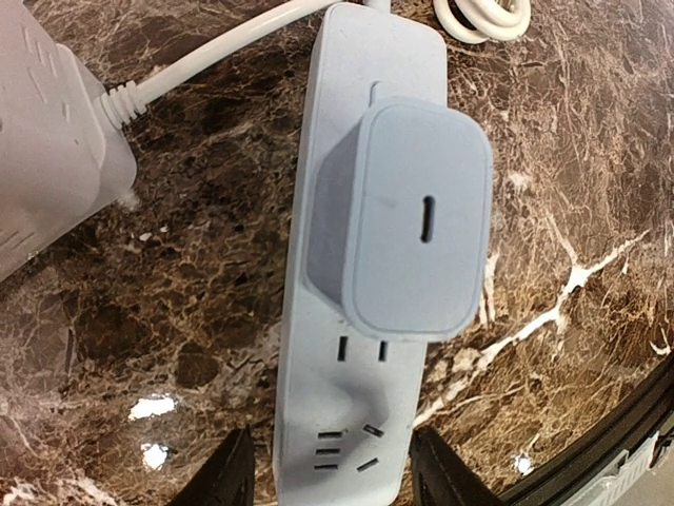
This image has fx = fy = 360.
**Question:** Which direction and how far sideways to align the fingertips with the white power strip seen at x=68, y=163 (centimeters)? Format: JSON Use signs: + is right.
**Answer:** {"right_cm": -5.4}

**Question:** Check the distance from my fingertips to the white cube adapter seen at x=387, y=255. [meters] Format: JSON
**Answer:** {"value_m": 0.064}

